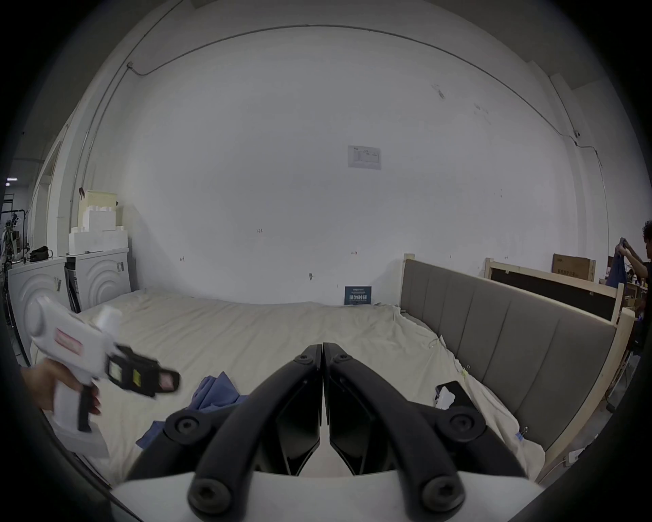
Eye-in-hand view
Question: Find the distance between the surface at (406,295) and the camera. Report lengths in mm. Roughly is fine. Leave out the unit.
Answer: 1034

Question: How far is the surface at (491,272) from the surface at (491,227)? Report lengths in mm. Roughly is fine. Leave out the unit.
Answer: 370

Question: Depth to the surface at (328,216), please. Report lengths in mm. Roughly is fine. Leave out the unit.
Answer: 1174

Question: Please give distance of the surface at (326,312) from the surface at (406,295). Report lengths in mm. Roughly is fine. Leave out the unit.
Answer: 465

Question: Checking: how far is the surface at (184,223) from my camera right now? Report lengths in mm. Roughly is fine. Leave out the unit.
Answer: 1150

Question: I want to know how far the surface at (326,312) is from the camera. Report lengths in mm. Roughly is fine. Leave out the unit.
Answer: 1045

